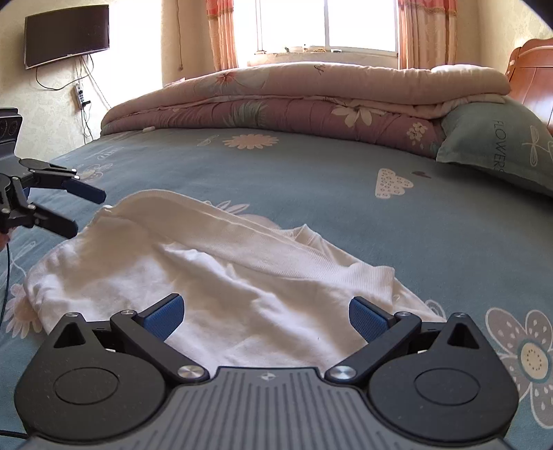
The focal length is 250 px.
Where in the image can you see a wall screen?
[65, 35]

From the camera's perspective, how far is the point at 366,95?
1.973 feet

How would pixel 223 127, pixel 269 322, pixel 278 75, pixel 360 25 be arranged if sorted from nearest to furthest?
pixel 269 322, pixel 278 75, pixel 223 127, pixel 360 25

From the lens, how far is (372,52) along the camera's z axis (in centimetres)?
164.0

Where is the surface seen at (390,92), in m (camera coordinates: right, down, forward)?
(0.334, -0.393, 0.560)

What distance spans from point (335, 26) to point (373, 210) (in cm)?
233.9

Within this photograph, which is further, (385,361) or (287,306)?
(287,306)

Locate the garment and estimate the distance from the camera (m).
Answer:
(214, 277), 0.222 m

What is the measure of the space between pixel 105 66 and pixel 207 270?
221.6 centimetres

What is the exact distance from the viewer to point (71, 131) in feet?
4.555

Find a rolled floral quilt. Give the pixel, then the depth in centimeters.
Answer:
(294, 100), 70.3 centimeters

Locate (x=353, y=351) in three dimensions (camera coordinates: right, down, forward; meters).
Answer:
(0.061, 0.081, 0.164)

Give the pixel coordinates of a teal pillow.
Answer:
(500, 145)

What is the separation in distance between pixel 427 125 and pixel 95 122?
6.999 ft

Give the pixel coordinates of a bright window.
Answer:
(325,24)

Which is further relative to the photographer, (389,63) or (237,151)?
(389,63)

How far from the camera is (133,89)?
1.754 metres

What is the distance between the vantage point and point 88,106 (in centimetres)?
144.0

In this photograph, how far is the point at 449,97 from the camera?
48.4 centimetres

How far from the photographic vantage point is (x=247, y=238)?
0.267 metres

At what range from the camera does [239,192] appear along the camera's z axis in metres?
0.408

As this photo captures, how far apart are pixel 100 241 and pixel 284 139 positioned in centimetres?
54.5
